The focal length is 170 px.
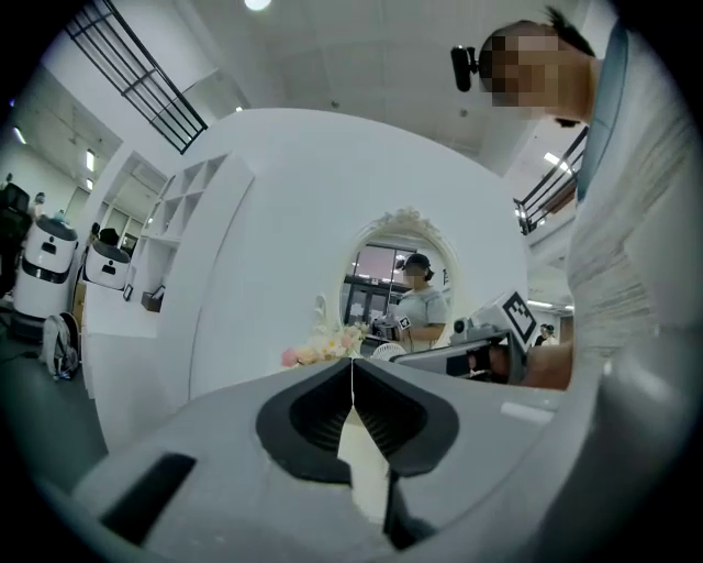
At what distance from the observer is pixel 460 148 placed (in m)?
3.30

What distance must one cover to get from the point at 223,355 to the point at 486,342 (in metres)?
1.04

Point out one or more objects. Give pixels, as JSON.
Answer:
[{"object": "mirror", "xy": [402, 263]}]

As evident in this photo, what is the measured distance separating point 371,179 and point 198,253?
3.421ft

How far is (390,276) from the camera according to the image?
699mm

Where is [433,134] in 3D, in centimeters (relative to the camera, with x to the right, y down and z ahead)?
(210.9, -371.0, 322.3)

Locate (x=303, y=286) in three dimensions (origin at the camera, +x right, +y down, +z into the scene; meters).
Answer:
(-0.215, 0.037, 0.725)

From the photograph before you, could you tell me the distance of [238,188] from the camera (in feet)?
2.91

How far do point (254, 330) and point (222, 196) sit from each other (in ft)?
2.65

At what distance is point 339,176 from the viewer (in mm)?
861

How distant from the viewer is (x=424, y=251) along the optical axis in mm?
685

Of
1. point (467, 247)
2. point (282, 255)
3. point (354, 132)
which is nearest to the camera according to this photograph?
point (467, 247)

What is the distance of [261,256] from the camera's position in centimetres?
80.1

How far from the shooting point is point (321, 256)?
74.8 centimetres

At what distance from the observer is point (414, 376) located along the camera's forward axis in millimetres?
76

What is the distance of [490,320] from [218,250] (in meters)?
1.21

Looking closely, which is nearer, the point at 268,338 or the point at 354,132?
the point at 268,338

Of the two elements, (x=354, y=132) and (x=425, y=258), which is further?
(x=354, y=132)
